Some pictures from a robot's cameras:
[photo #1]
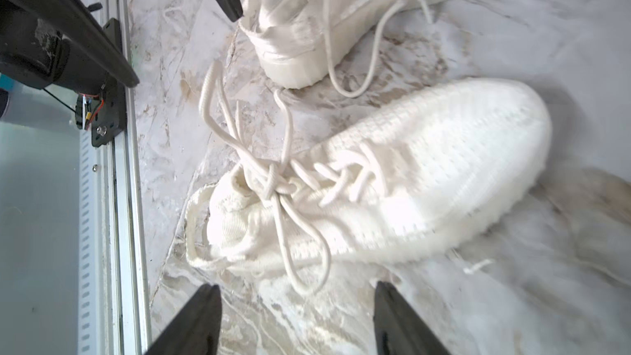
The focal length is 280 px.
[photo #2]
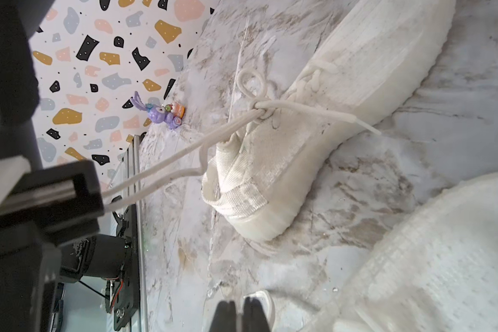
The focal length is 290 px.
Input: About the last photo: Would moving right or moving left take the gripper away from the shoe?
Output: left
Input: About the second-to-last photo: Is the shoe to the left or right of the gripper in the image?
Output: right
